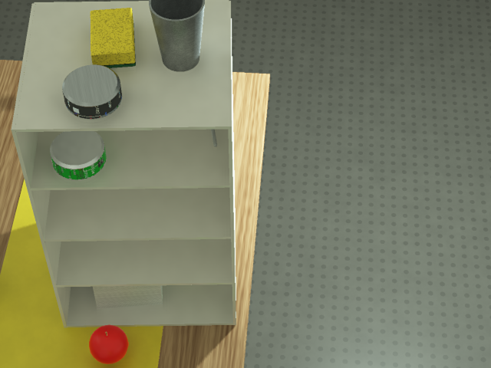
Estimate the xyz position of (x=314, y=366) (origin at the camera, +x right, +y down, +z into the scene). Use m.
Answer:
(0.177, 0.471, 2.726)

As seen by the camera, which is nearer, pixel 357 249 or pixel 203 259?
pixel 203 259

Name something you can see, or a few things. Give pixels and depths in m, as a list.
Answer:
- can (92, 91): 1.531 m
- sponge (113, 37): 1.604 m

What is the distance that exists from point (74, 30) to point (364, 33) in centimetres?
197.5

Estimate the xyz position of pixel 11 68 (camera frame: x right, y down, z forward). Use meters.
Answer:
(-0.529, -0.262, 2.391)

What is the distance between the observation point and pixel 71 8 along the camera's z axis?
169.4 cm

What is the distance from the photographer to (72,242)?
1.910 metres

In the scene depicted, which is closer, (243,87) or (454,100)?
(243,87)

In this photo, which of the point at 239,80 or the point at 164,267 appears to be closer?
the point at 164,267

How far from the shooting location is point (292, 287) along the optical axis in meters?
2.877

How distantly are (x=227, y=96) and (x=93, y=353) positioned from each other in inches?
23.05

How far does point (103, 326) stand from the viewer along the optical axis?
6.236 feet

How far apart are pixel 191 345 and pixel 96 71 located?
0.613 metres

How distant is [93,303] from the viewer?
198.9 centimetres

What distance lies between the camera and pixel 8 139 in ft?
7.407

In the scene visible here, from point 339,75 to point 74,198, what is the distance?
5.680ft

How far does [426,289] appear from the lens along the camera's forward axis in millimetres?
2872

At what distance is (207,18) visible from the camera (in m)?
1.679
